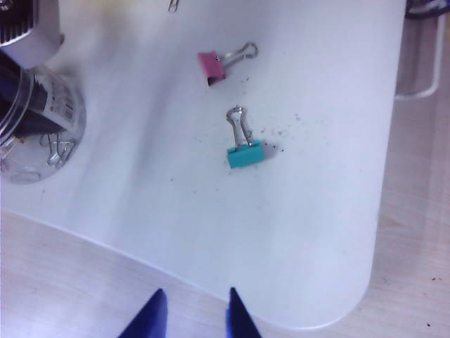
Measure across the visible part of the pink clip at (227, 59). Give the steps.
Actual span ≈ 4.9 cm
Endpoints: (203, 69), (257, 48)
Span in the image = √((257 − 203)² + (69 − 48)²) = 58 px
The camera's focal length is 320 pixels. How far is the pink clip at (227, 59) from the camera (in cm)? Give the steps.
Depth = focal length × actual span / span in the image = 320 × 4.9 / 58 = 27.0 cm
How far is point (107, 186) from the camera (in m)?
0.26
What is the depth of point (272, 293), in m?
0.21
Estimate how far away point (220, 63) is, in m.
0.26
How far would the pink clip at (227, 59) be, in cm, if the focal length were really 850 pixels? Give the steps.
Depth = focal length × actual span / span in the image = 850 × 4.9 / 58 = 71.8 cm
